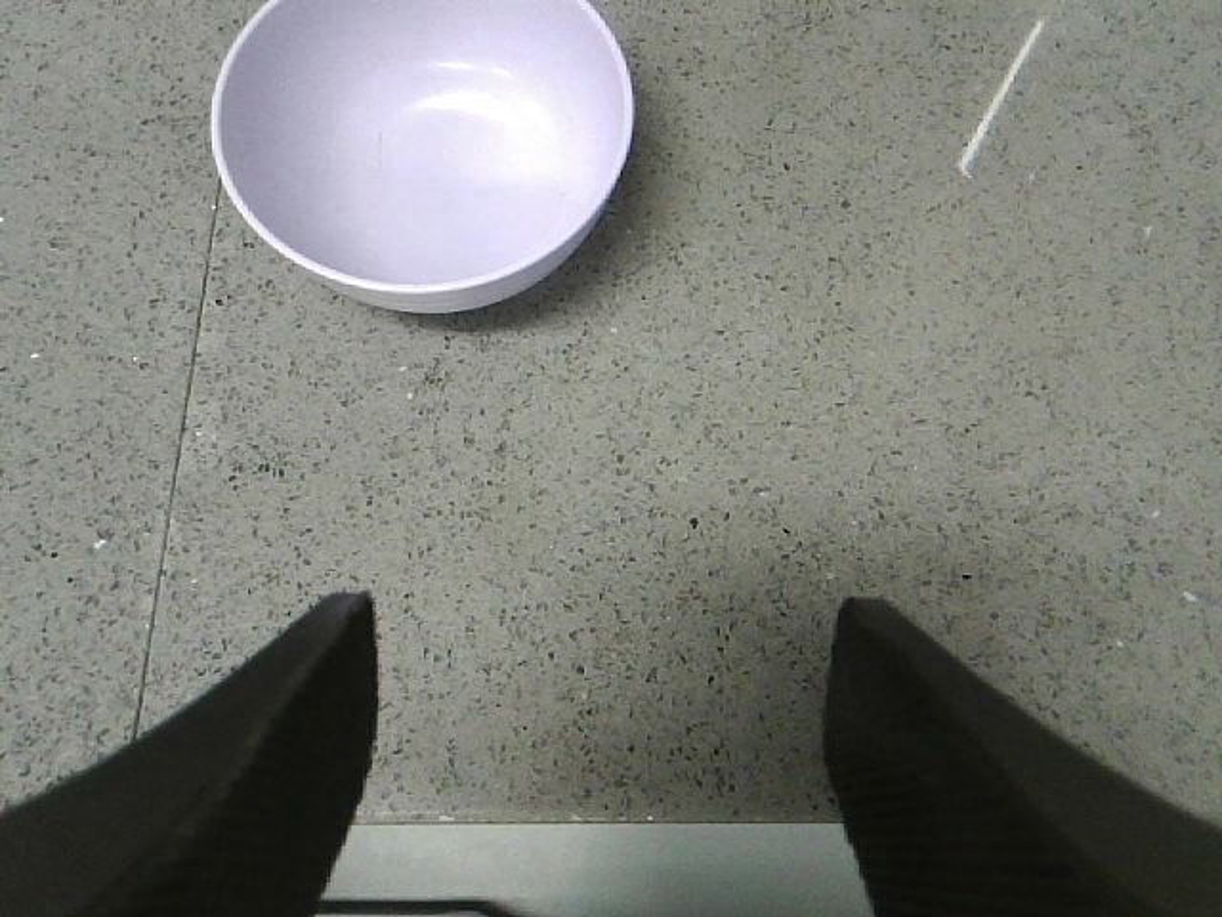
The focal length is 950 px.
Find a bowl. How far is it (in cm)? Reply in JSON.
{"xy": [426, 151], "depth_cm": 35.0}
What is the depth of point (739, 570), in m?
0.31
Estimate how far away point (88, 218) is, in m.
0.35
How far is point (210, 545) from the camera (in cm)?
31.1
